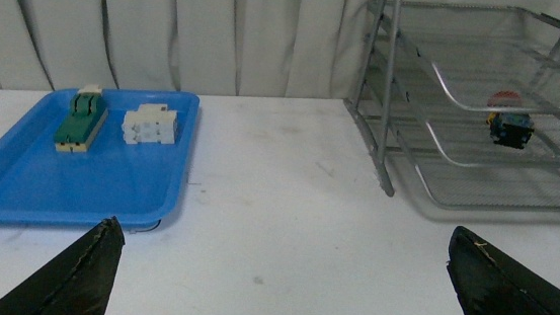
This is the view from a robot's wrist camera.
hand lateral shift for the rack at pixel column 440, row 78: 184 millimeters right
remaining stroke from fingertips to the rack: 290 millimeters
